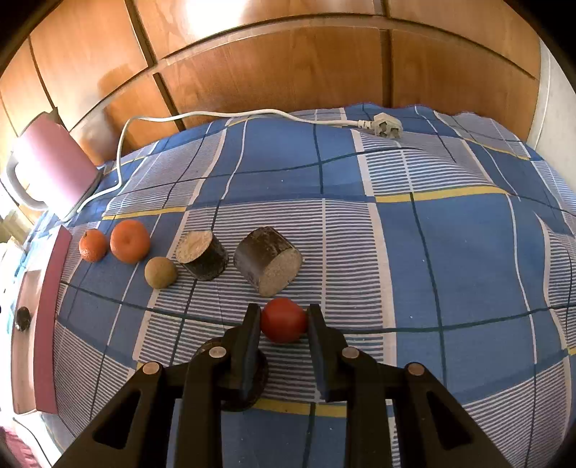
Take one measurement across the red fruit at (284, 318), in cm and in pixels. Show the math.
Actual span ≈ 2.5 cm
Edges: (284, 297), (284, 343)
Span in pixels = 343 − 297 = 46 px
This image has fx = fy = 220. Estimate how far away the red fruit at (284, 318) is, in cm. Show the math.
Distance = focal length × actual span ÷ span in pixels = 220 × 2.5 ÷ 46 = 12.0 cm
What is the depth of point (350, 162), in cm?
18.5
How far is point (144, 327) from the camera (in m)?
0.141
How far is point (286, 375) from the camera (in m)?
0.110
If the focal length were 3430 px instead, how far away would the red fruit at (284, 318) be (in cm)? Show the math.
Distance = focal length × actual span ÷ span in pixels = 3430 × 2.5 ÷ 46 = 186.4 cm
